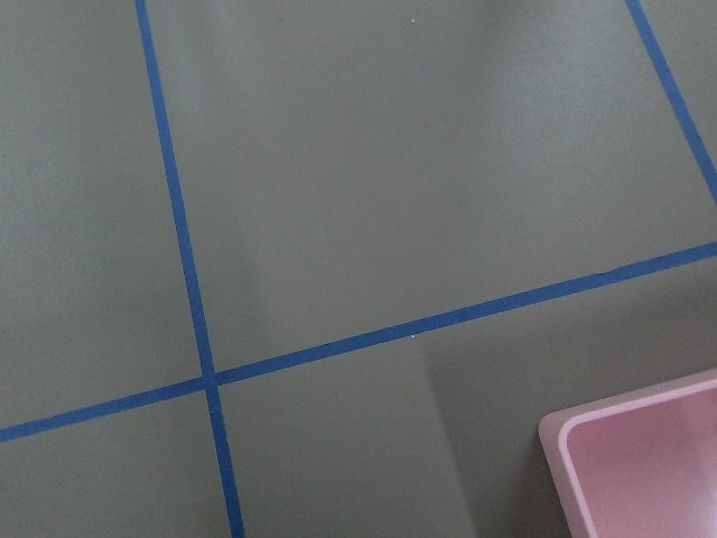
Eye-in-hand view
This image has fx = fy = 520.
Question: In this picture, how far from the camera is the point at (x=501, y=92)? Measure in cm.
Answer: about 41.4 centimetres

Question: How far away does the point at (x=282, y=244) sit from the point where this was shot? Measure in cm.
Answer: about 41.5 centimetres

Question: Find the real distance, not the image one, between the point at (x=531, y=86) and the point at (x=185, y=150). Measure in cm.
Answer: about 28.8 centimetres

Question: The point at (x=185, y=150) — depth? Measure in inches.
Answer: about 17.3 inches

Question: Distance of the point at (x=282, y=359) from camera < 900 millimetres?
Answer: yes

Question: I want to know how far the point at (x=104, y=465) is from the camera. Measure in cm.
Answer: about 40.1 centimetres

